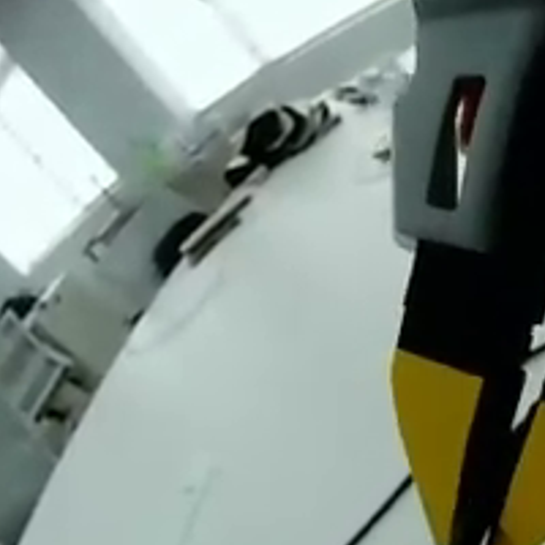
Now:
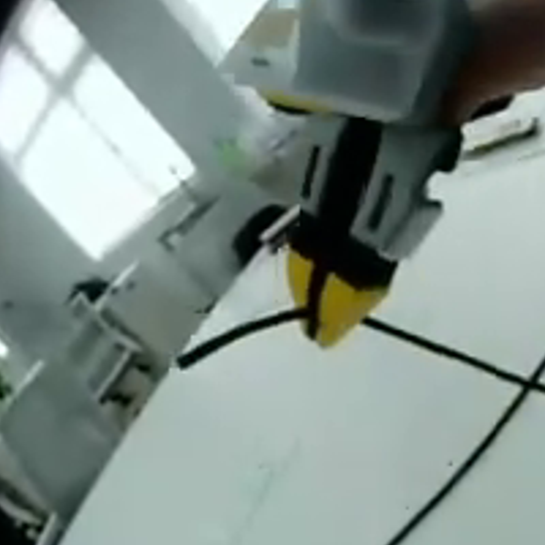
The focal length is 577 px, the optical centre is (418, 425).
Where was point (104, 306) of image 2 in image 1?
[33, 322]
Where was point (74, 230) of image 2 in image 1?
[1, 245]
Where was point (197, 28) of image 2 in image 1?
[115, 32]
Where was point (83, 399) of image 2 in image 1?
[16, 420]
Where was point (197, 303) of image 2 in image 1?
[124, 314]
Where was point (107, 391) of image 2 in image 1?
[41, 408]
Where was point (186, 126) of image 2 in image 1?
[106, 133]
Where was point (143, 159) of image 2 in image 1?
[64, 169]
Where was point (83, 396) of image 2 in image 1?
[16, 417]
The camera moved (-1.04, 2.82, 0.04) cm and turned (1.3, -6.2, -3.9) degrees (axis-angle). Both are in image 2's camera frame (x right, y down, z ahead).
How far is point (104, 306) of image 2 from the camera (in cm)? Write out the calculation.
In image 1: (33, 322)
Lens distortion: too large to triangulate
Estimated depth ≈ 286.0 cm
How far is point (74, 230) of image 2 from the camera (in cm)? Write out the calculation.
In image 1: (1, 245)
Lens distortion: too large to triangulate
Estimated depth ≈ 334.3 cm
